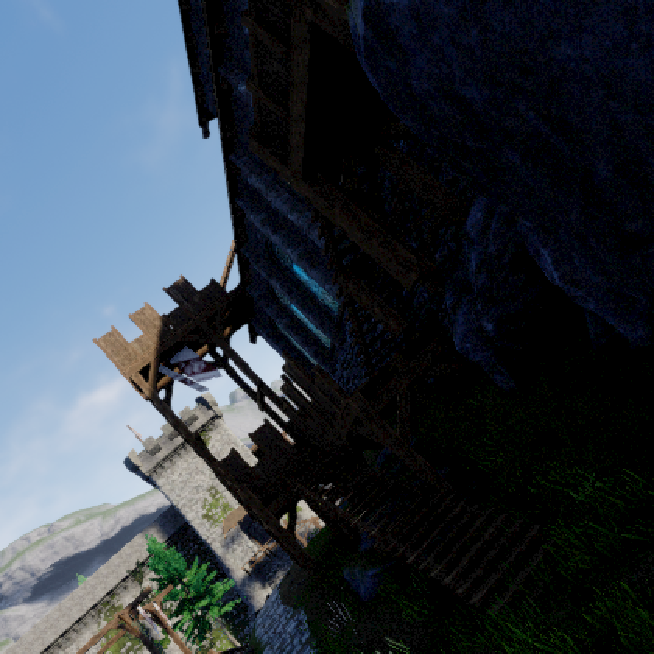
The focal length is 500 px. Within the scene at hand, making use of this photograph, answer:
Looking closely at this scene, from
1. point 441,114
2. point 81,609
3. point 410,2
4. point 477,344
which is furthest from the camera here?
point 81,609

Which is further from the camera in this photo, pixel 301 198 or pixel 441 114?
pixel 301 198

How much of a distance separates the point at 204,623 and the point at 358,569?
26.5 meters

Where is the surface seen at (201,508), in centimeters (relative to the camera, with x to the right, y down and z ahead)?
(-1345, 1952, 5073)

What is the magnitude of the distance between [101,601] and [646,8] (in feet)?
196

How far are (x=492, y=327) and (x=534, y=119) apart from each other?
640 cm

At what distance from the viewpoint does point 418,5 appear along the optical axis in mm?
3068

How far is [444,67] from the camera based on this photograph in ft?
10.7

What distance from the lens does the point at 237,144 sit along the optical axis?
17039mm

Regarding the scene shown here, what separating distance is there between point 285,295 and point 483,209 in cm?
1257

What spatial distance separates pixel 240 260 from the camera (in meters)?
21.9

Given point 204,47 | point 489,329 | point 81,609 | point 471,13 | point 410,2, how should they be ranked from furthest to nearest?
point 81,609
point 204,47
point 489,329
point 410,2
point 471,13

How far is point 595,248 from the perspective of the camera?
4.40m

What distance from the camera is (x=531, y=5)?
268 centimetres

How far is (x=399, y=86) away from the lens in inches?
144

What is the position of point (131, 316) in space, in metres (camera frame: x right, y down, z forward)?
(-9.04, -0.33, 22.97)

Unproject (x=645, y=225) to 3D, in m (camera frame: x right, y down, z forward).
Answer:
(2.20, -0.68, 3.64)

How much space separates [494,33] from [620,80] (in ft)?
2.28

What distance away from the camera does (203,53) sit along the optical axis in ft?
68.3

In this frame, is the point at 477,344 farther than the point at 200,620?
No

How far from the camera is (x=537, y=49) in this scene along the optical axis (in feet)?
9.24

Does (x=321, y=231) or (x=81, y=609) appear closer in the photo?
(x=321, y=231)

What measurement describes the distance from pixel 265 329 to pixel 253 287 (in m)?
3.12
